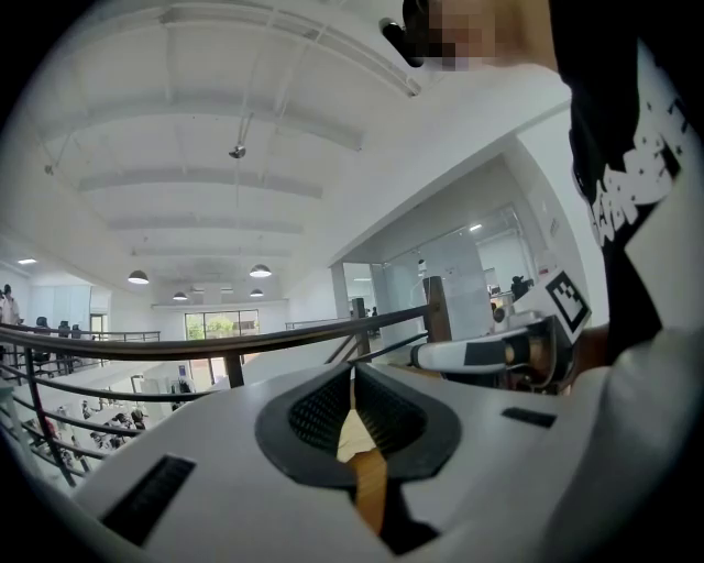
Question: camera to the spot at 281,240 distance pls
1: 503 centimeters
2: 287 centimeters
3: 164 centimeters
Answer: 1

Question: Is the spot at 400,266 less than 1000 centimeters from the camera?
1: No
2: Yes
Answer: 2

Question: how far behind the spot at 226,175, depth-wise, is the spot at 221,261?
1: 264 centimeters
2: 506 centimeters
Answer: 1

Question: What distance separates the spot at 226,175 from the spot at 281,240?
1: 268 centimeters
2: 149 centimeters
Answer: 1

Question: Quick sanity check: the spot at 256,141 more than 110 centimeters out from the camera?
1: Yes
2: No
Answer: 1

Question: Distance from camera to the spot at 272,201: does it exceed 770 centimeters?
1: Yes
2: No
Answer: 2

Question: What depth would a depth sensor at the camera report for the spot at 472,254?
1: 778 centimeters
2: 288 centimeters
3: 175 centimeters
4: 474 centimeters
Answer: 2

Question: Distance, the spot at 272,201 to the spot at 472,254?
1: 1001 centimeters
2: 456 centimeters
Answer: 2

